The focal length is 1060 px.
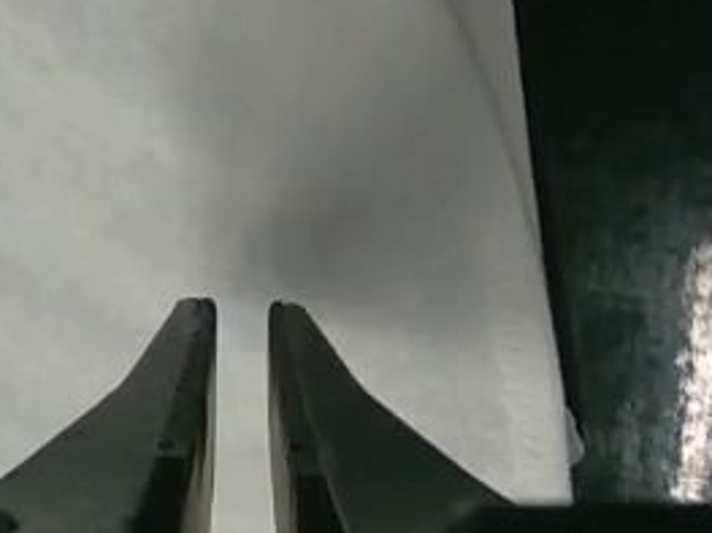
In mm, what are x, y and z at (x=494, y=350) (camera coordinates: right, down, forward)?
(19, 12, 156)

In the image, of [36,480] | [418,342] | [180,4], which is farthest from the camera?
[418,342]

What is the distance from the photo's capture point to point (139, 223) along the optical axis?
0.160 meters

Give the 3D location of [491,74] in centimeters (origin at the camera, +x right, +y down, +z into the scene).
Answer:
(1.6, -2.3, 12.5)

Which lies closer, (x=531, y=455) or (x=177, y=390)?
(x=177, y=390)

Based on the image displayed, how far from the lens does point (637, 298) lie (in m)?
0.144

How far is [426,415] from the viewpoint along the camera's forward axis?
17.0 centimetres

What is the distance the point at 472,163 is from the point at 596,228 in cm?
1.8

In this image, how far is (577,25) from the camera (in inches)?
4.65

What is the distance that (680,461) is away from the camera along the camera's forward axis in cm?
16.4

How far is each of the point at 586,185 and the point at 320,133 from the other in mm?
34

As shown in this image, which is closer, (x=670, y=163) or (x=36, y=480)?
(x=36, y=480)

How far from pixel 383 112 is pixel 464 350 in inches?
1.65

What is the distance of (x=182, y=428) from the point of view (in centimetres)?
10.1

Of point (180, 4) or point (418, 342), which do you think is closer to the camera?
point (180, 4)

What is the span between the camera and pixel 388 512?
0.261ft

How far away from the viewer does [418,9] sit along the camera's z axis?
0.121 metres

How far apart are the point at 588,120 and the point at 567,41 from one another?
11mm

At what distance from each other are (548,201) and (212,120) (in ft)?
0.148

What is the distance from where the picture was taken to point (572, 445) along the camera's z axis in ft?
0.548

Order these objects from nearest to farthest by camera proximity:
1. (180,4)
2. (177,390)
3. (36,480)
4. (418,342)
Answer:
(36,480)
(177,390)
(180,4)
(418,342)

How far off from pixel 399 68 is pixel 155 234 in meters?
0.052

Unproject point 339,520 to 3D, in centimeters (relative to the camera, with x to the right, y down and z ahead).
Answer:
(-0.1, 1.8, 7.7)
